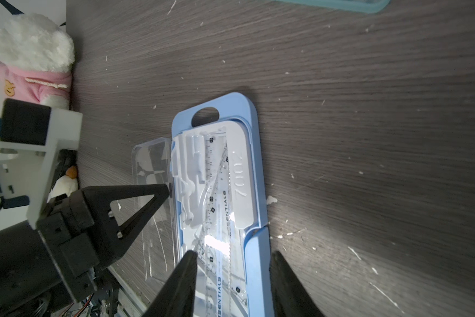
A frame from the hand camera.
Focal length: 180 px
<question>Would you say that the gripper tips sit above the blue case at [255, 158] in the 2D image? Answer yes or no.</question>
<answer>No.</answer>
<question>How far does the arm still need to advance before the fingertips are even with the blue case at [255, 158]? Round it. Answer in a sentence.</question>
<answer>Only counting the approach direction, the blue case at [255, 158] is forward of the fingertip plane by 7 cm.</answer>
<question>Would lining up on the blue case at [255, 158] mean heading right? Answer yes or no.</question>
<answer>yes</answer>
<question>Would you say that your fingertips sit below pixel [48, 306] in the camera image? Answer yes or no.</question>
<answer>No.</answer>
